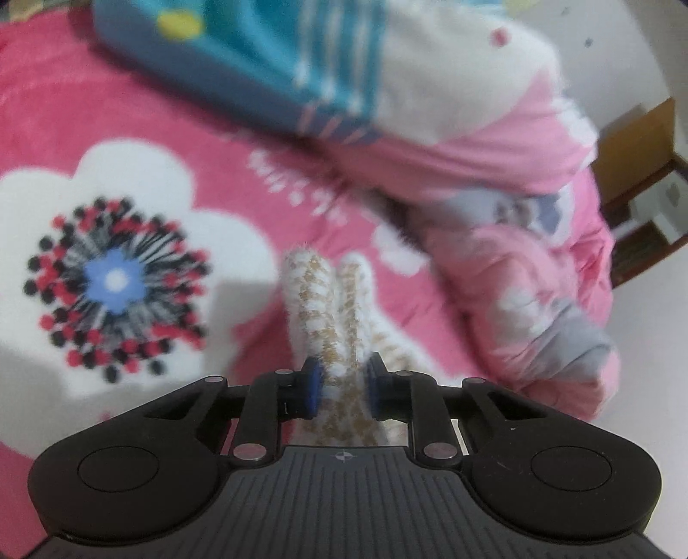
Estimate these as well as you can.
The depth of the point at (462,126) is 263mm.
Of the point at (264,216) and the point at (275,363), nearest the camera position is the point at (275,363).
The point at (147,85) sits 219mm from the camera.
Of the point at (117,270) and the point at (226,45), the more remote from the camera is the point at (226,45).
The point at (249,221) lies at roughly 248mm from the camera.
